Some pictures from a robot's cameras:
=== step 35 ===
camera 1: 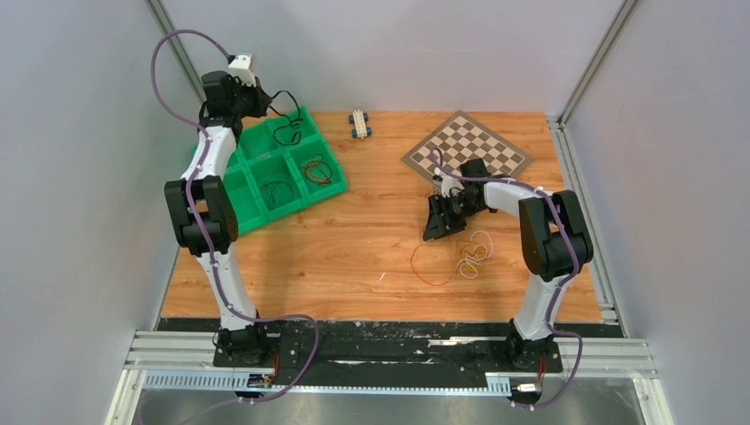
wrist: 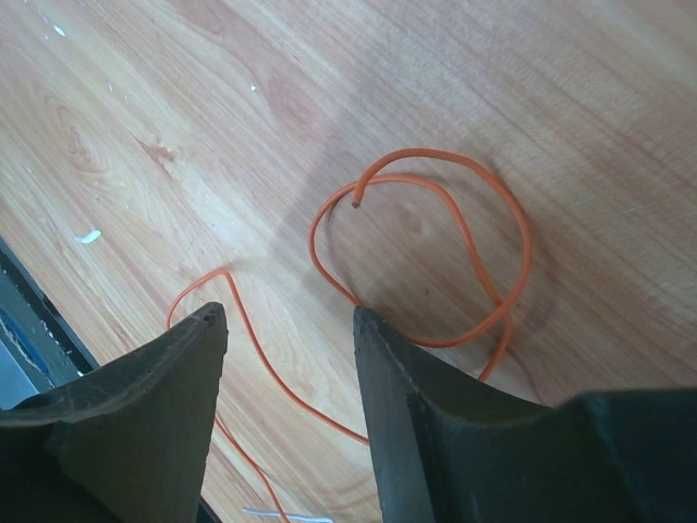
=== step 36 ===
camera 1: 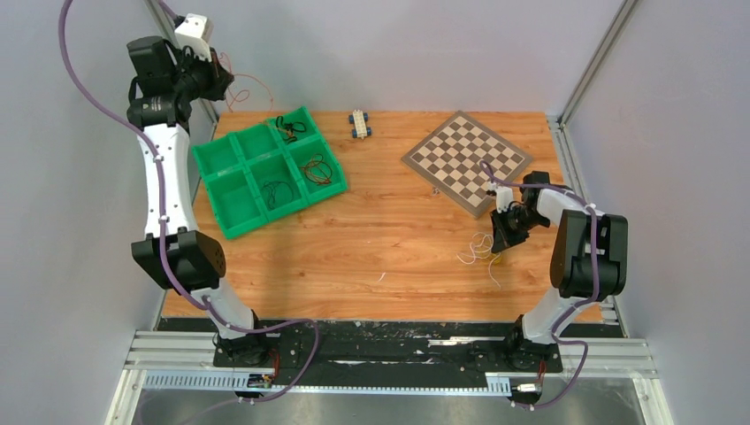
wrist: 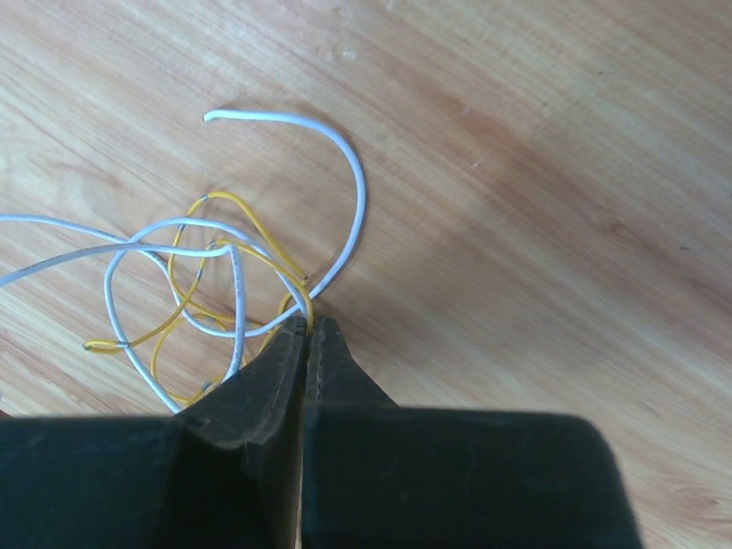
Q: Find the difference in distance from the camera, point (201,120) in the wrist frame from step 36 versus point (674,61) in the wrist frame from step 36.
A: 3.1 cm
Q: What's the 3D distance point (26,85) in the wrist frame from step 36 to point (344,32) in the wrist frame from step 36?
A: 9.8 cm
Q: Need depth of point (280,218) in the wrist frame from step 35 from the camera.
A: 15.8 cm
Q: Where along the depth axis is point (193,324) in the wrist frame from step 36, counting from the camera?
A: 16.5 cm
